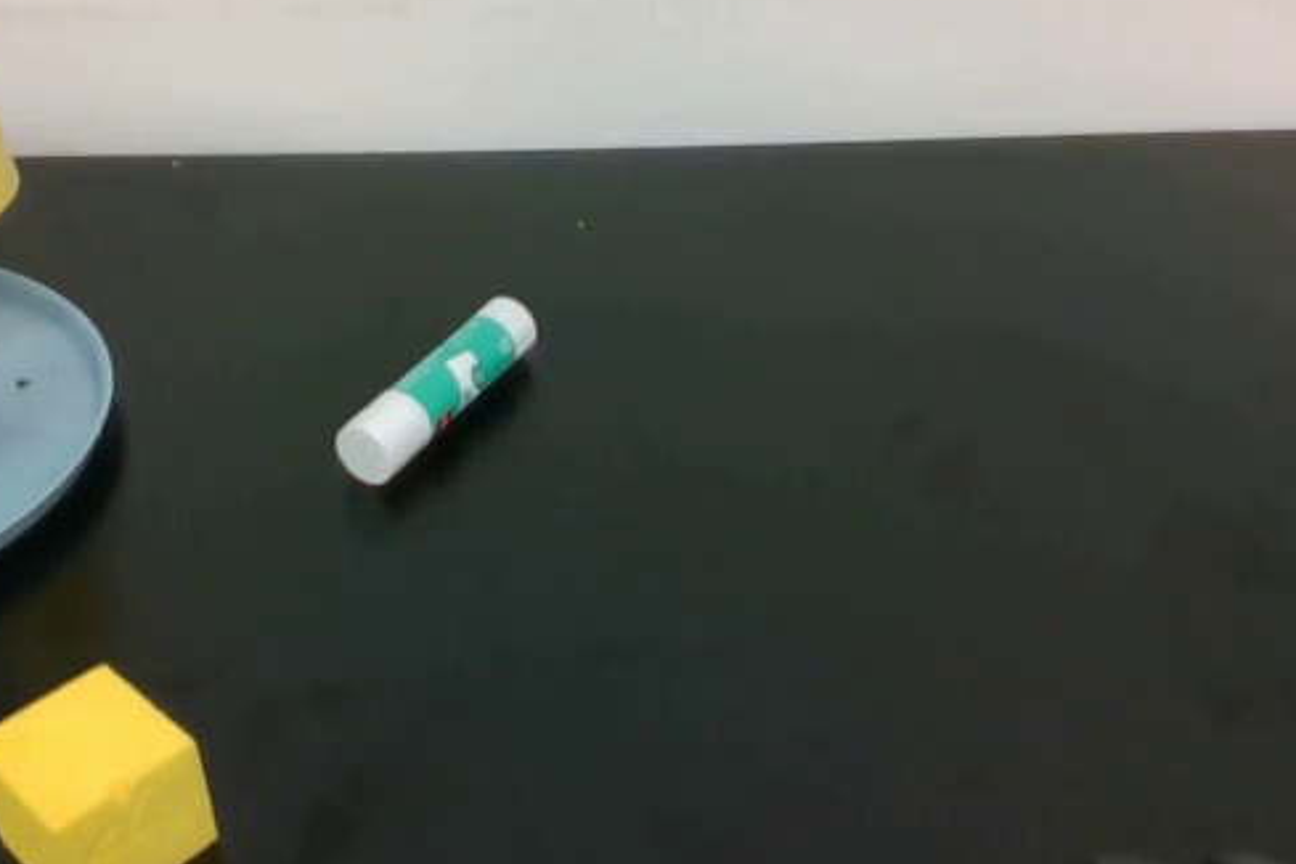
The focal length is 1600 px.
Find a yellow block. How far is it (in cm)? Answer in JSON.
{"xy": [91, 780], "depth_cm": 33.0}
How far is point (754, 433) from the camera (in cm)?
47.6
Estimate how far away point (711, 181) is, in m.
0.595
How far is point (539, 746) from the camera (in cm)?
38.1
